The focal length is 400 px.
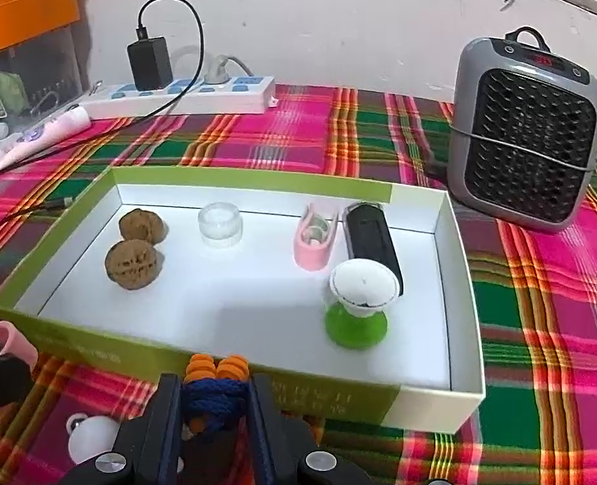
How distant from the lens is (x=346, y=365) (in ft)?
0.611

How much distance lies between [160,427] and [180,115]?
42.5cm

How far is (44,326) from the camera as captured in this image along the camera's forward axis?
15.9 cm

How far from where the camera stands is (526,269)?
0.795 ft

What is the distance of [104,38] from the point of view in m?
0.555

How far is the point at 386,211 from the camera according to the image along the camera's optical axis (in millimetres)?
261

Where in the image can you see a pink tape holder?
[314,242]

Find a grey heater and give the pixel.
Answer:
(525,137)

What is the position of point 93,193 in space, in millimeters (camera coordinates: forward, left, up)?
(252, 142, 38)

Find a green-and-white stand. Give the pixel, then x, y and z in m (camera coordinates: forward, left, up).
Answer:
[361,298], at (0.178, -0.029, -0.025)

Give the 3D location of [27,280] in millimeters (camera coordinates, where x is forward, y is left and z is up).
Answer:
(188, 154, -19)

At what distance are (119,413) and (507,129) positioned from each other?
29.1 centimetres

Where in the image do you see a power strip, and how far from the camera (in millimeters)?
(192,100), 436 millimeters

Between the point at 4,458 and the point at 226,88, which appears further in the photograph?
the point at 226,88

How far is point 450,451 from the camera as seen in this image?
149mm

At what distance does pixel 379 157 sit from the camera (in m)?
0.352

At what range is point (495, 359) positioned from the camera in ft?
0.624

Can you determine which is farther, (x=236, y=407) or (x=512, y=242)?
(x=512, y=242)

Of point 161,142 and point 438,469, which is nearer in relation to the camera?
point 438,469

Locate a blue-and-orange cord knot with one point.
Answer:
[212, 390]

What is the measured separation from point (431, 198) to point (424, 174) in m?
0.094

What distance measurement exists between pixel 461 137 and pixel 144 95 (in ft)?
1.210

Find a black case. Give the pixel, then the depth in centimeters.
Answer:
(370, 242), 22.4 centimeters
